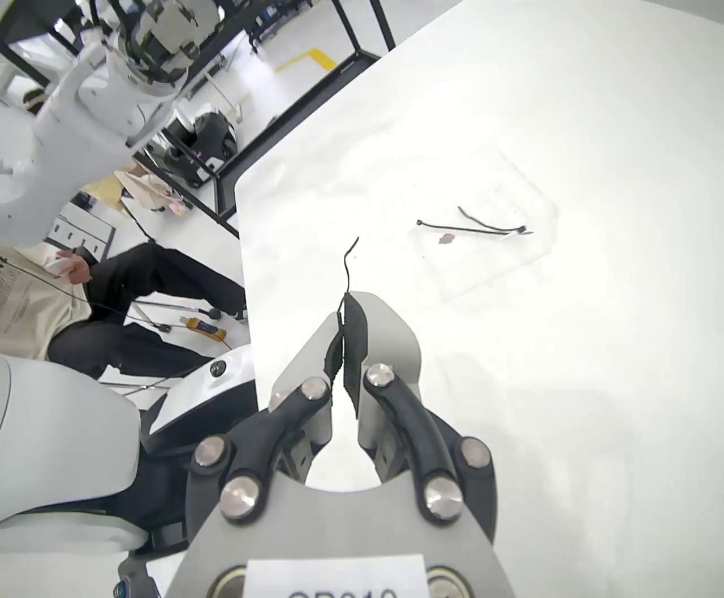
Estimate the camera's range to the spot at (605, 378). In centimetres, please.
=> 15.8
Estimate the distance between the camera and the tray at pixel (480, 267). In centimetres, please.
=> 22.4
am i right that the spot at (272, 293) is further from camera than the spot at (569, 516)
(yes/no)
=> Yes.
